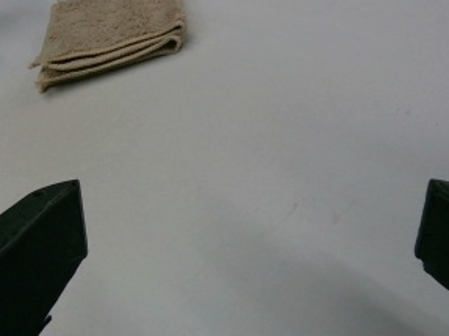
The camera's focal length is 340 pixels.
Is the separation between the point at column 381, row 268 and the camera under 13 in? Yes
Is the separation between the point at column 199, row 238 and the camera under 4 in? No
Is the separation between the towel located at column 110, row 30 and the camera under 7 in? No
Is the separation between the point at column 437, row 22 and the camera under 5 in? No
